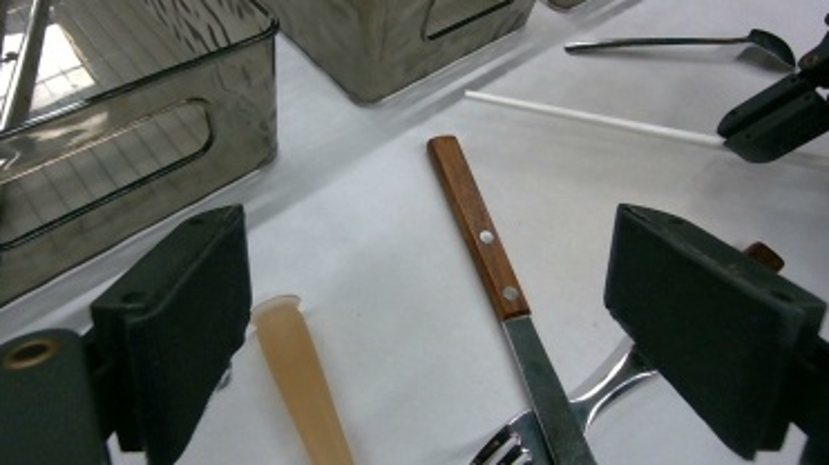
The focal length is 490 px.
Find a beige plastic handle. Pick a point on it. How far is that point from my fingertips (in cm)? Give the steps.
Where the fingertips would meet: at (432, 229), depth: about 11.4 cm
Beige plastic handle: at (298, 369), depth: about 17.4 cm
Ahead = object depth - fingertip depth = 17.4 - 11.4 = 6.0 cm
Right of the fingertips: about -4.3 cm
Down from the fingertips: about 5.5 cm
Distance = sqrt(ahead^2 + right^2 + down^2) = sqrt(6.0^2 + (-4.3)^2 + 5.5^2) = 9.2 cm
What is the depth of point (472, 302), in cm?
20.9
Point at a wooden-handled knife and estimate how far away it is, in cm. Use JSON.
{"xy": [488, 253], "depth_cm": 21.3}
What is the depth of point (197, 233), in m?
0.084
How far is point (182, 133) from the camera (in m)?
0.234
